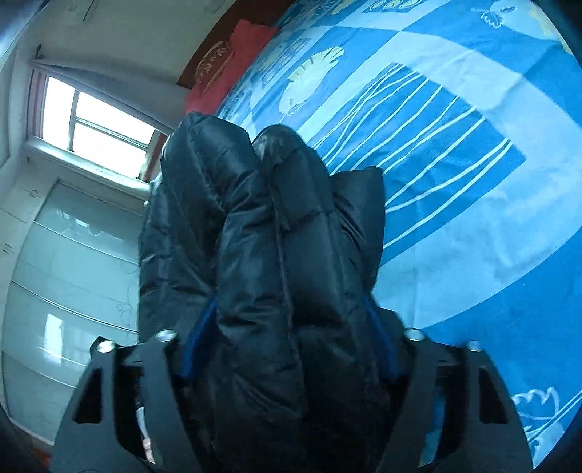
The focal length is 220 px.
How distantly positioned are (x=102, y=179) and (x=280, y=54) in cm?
221.7

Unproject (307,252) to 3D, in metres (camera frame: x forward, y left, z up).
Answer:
(0.091, -0.007, -0.007)

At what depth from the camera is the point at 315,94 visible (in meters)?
0.224

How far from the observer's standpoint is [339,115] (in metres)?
0.173

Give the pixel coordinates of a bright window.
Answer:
[98, 120]

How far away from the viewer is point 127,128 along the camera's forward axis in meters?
1.569

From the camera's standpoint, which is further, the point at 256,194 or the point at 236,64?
the point at 236,64

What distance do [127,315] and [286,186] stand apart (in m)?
2.313

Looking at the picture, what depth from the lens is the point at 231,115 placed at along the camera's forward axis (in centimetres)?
62.0

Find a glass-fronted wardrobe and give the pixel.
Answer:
[73,273]

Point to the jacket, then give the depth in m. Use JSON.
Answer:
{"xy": [255, 226], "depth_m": 0.100}

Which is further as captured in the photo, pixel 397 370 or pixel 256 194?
pixel 256 194

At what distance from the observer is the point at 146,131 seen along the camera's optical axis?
166.2 cm

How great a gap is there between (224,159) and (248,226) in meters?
0.039

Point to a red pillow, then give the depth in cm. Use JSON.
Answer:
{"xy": [233, 62], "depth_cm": 92.7}

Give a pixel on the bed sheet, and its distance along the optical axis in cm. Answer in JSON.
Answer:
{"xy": [455, 182], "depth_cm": 8.4}

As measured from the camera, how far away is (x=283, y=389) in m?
0.075

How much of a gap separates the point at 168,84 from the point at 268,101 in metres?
1.500

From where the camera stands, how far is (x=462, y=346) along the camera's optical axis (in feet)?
0.204

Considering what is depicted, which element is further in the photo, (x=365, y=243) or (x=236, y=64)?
(x=236, y=64)

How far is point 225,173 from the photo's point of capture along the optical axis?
0.107 meters

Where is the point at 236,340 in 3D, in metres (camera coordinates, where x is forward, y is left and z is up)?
(0.084, 0.023, -0.044)
